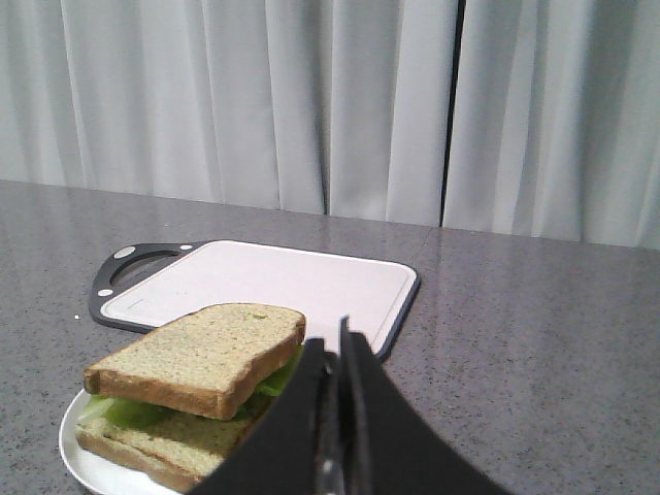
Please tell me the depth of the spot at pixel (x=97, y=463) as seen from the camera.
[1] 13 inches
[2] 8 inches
1
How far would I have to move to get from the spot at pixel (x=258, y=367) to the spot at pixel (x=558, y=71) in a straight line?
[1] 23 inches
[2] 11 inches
1
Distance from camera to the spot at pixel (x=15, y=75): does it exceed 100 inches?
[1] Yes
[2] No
2
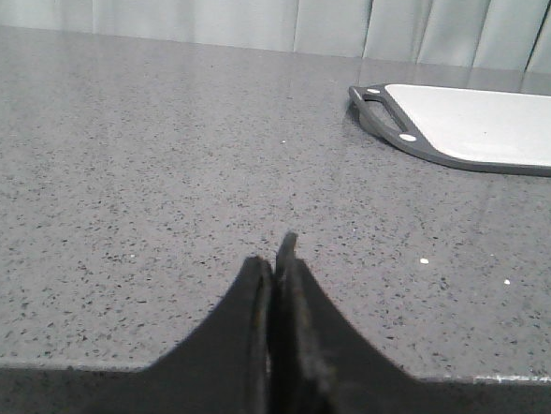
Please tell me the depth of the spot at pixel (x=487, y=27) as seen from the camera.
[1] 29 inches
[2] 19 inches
1
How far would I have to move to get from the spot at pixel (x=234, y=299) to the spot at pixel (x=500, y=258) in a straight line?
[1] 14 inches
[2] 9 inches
2
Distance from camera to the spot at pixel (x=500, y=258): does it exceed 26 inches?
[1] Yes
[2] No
2
